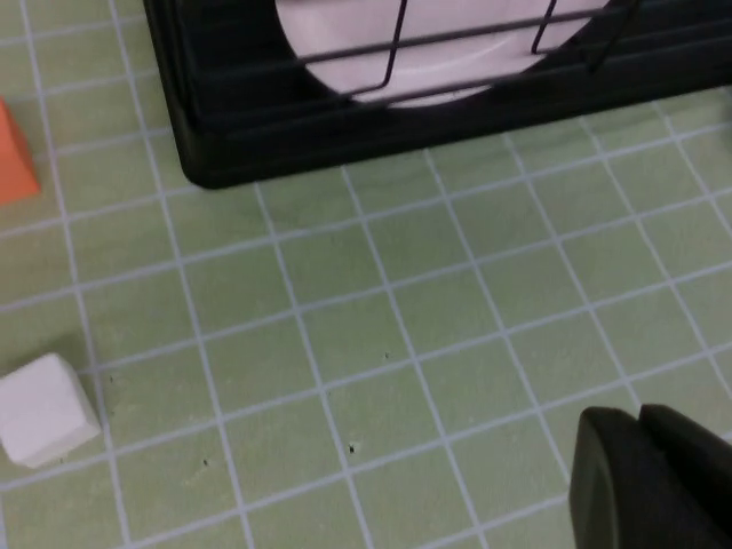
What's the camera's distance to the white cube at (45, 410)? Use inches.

Somewhere near 11.6 in.

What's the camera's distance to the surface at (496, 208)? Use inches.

Somewhere near 15.5 in.

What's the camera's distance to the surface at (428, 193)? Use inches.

Somewhere near 15.5 in.

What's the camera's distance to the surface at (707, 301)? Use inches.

Somewhere near 15.1 in.

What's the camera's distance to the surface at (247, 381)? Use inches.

Somewhere near 13.3 in.

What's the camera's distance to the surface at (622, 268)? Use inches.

Somewhere near 15.2 in.

